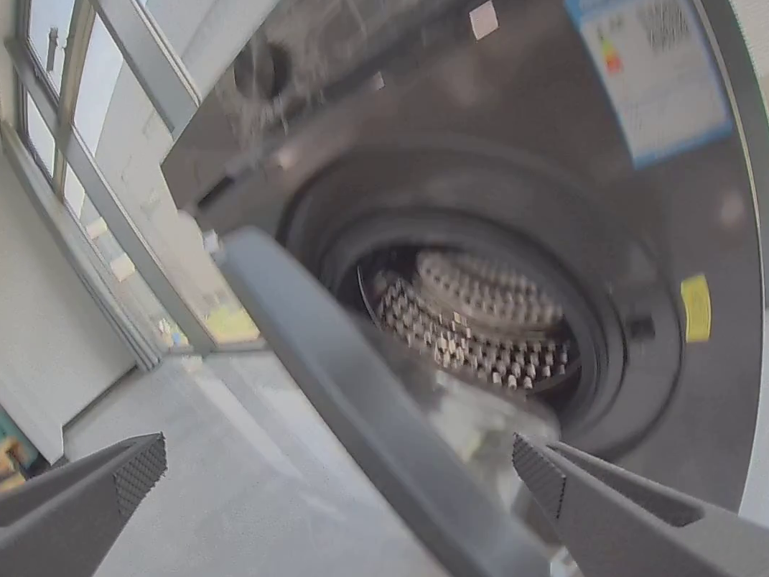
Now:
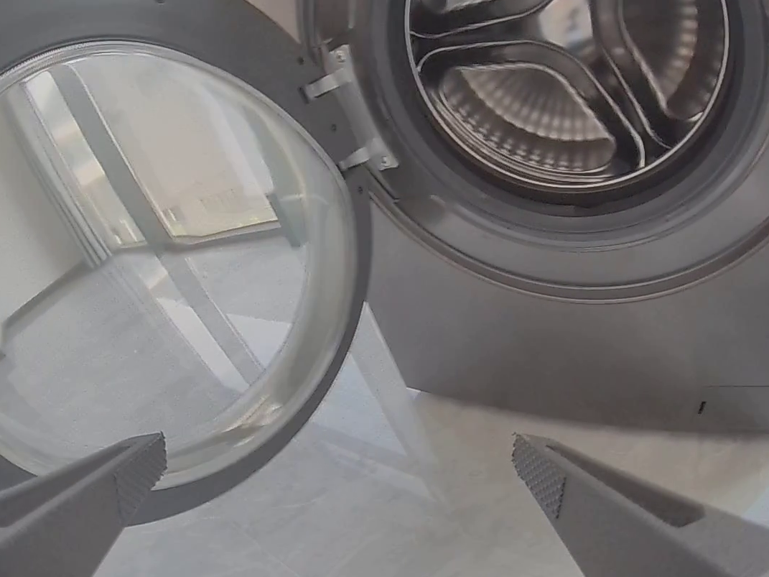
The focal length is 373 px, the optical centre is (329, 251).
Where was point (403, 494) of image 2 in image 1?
out of view
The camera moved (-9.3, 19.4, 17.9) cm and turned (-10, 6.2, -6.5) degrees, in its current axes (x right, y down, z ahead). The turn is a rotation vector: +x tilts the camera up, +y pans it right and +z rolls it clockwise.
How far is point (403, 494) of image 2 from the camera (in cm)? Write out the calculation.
In image 1: out of view, so can't triangulate
Depth ≈ 46.1 cm
